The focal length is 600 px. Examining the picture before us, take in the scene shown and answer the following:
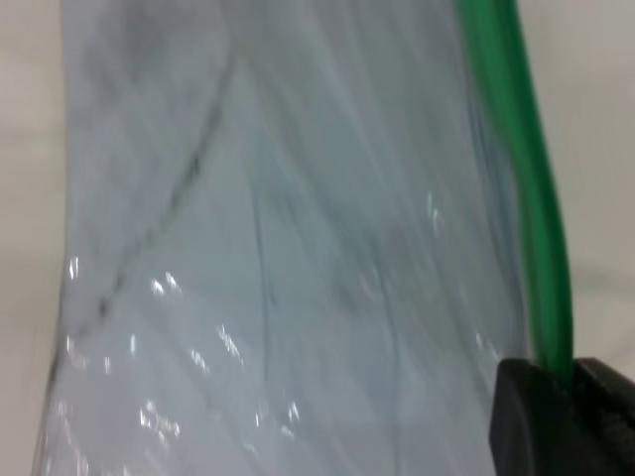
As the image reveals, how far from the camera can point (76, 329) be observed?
0.28 meters

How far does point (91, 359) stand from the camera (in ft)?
0.91

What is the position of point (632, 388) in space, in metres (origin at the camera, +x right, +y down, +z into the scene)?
(0.058, 0.026, 0.110)

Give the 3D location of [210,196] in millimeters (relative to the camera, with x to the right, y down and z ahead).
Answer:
(-45, -20, 266)

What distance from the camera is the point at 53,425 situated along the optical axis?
10.73 inches

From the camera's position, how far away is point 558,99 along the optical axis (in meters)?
0.28

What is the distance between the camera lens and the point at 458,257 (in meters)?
0.26

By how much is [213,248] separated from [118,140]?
0.215 feet

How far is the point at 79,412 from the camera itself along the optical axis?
27.4cm

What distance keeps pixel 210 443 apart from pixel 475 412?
0.12 metres

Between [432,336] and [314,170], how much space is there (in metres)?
0.09

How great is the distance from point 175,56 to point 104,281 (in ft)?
0.35

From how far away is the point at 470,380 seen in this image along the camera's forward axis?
0.860 ft

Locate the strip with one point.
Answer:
(541, 228)

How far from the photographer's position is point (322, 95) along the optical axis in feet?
0.86
